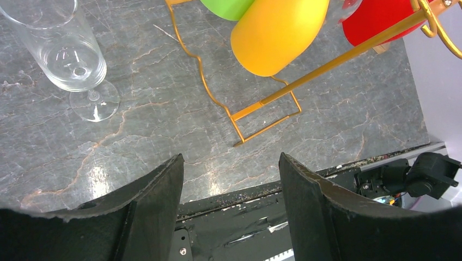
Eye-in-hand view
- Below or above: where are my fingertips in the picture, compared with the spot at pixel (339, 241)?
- Above.
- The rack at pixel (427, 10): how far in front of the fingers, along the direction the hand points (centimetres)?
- 10.0 cm.
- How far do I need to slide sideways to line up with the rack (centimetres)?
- 14.7 cm to the right.
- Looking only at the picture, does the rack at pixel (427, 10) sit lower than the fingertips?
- No.
